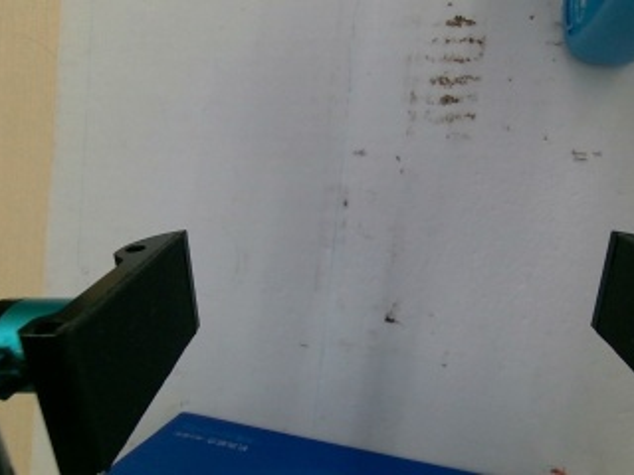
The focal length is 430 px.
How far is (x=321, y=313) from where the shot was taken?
0.27 m

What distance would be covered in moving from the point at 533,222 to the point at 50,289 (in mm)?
326

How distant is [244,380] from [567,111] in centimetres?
25.6

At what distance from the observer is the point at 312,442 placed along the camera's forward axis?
10.68 inches

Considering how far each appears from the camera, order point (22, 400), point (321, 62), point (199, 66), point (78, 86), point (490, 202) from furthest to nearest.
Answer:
point (22, 400) → point (78, 86) → point (199, 66) → point (321, 62) → point (490, 202)

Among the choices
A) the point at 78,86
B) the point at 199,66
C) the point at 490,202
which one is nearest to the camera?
the point at 490,202

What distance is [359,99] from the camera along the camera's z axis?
0.26 meters

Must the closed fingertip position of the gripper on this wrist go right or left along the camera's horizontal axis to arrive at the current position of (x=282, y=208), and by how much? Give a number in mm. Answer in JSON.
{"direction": "left", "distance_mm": 42}

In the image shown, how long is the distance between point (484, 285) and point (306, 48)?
180 millimetres

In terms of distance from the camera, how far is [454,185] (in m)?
0.25

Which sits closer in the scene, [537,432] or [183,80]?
[537,432]

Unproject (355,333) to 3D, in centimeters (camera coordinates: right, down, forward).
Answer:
(2.4, 6.0, 26.6)

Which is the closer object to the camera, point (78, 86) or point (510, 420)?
point (510, 420)

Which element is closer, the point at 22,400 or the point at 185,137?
the point at 185,137

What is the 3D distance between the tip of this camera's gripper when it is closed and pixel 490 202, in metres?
0.16

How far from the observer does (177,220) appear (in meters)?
0.29

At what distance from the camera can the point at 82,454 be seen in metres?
0.07

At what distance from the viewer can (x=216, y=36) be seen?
278 mm

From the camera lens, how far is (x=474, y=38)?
0.24 metres

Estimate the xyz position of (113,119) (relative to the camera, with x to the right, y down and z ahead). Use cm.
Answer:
(-13.5, -7.9, 29.9)

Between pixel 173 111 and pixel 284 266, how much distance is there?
0.409 ft

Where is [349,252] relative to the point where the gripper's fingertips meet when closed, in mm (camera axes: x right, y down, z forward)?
(0, 3, 153)

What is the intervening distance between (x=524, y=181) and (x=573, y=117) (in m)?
0.04

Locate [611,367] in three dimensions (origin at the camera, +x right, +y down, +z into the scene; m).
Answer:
(0.169, 0.075, 0.230)

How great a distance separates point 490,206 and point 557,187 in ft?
0.13

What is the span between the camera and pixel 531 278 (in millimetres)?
238

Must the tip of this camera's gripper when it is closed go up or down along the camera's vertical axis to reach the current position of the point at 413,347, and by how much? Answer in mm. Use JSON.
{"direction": "down", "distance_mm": 61}
